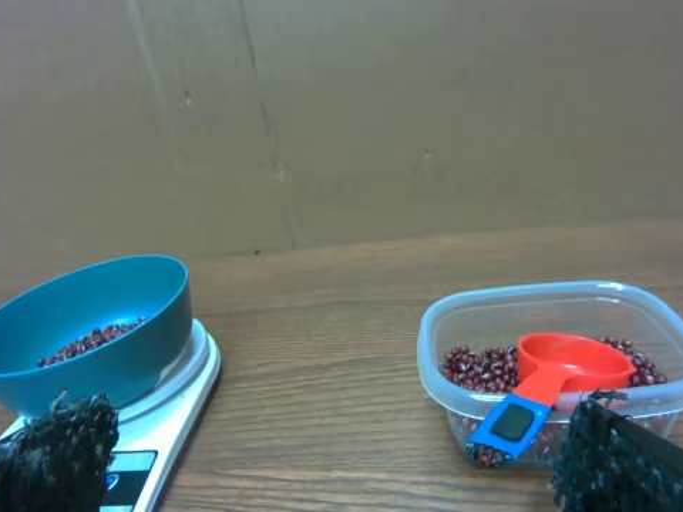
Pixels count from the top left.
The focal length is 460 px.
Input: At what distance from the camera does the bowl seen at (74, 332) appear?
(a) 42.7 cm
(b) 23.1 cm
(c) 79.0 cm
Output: (a)
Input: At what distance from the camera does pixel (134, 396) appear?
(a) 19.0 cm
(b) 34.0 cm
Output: (b)
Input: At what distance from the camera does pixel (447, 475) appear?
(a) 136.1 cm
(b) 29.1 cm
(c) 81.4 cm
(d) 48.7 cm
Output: (b)
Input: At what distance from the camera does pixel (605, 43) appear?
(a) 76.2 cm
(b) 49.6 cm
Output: (b)
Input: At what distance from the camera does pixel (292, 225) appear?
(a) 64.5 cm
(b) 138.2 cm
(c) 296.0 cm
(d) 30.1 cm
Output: (a)
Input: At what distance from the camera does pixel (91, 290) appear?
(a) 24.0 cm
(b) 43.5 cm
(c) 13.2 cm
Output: (b)
